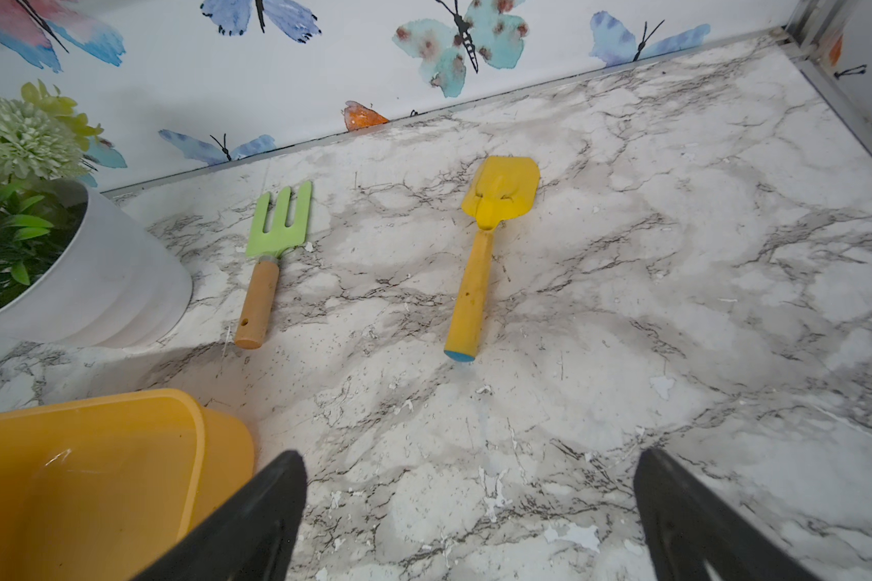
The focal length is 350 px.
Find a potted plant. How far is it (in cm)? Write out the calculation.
Position in the image: (73, 278)
Opposite edges: (78, 113), (78, 345)
Span in pixels = 345 - 113 = 232 px
Actual span ~ 18.5 cm
Depth = focal length * actual span / span in pixels = 350 * 18.5 / 232 = 27.9 cm
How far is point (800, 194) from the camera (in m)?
0.286
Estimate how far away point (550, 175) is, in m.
0.343
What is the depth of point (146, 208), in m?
0.453
